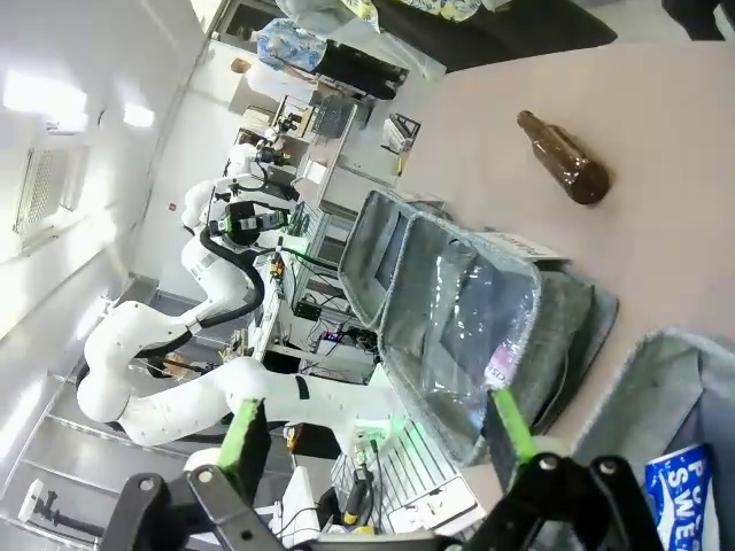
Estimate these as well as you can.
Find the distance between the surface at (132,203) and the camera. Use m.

Roughly 4.479 meters.

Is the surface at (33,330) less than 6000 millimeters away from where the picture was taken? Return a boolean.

True

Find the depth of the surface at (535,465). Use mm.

That's 95 millimeters.

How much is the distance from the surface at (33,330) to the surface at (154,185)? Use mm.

Somewhere around 2987 millimeters.

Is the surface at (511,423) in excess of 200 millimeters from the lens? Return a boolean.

False

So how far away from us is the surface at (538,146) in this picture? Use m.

It's about 0.461 meters away.

